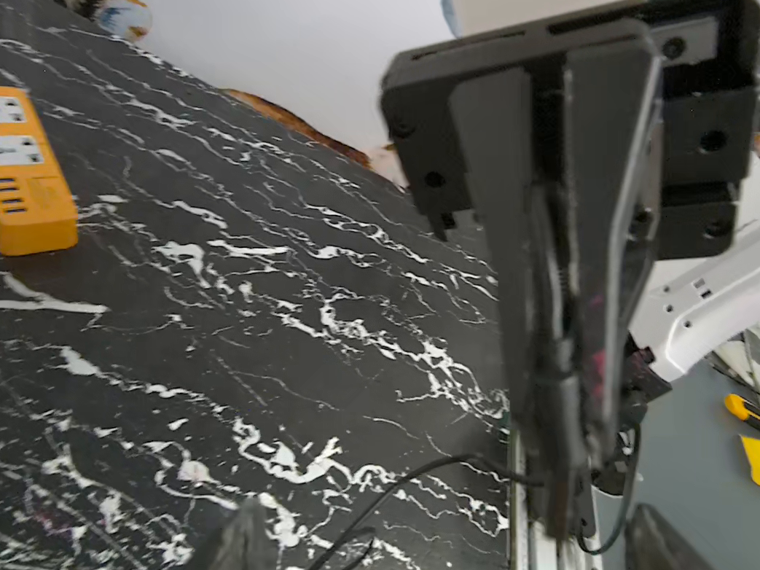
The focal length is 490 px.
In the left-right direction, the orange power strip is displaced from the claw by 32.5 cm left.
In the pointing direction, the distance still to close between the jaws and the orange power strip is 29.4 cm.
